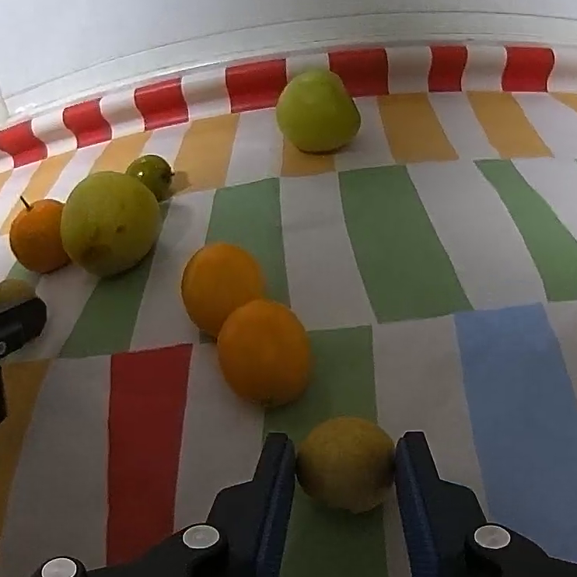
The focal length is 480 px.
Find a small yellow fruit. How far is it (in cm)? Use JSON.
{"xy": [344, 464], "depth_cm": 11.8}
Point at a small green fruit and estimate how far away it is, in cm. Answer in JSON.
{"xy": [162, 176], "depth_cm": 24.8}
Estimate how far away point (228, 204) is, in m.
0.246
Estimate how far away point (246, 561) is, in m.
0.071
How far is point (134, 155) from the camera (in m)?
0.304
